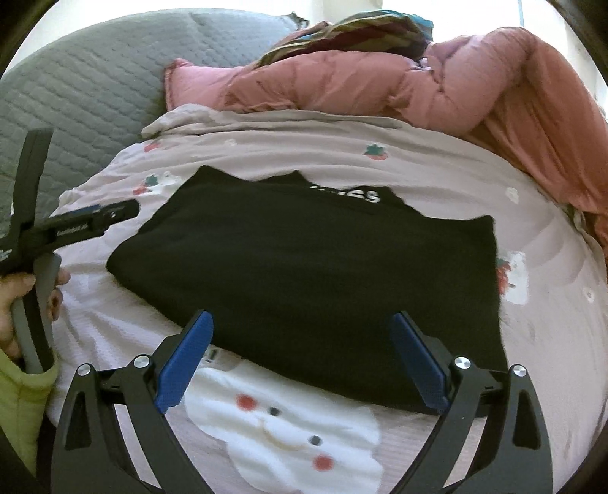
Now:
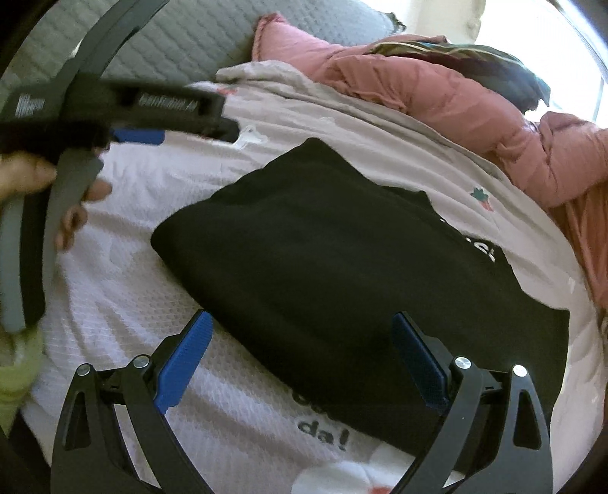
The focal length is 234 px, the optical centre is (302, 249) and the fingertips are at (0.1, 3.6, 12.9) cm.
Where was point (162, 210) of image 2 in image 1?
[110, 250]
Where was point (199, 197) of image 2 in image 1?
[130, 235]
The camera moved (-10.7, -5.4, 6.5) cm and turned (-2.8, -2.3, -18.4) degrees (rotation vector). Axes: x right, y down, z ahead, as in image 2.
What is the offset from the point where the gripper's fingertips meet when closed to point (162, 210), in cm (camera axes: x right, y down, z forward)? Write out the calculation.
Same point in image 1: (110, 250)
Lens distortion: too large to triangulate
Estimated depth ≈ 18.4 cm
Right of the camera ≈ -12.8 cm
Down from the camera ≈ -3.6 cm
Offset = (right, down, depth) − fingertips = (-12.8, -3.6, 18.4) − (0.1, 3.6, 12.9) = (-12.9, -7.2, 5.5) cm
Would the fingertips close on that exact spot? no
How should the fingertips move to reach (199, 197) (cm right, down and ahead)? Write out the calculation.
Same point in image 1: (130, 235)
Lens distortion: too large to triangulate
Estimated depth ≈ 20.3 cm
Right of the camera ≈ -9.8 cm
Down from the camera ≈ -4.9 cm
Offset = (right, down, depth) − fingertips = (-9.8, -4.9, 20.3) − (0.1, 3.6, 12.9) = (-9.9, -8.5, 7.4) cm
Would the fingertips close on that exact spot? no
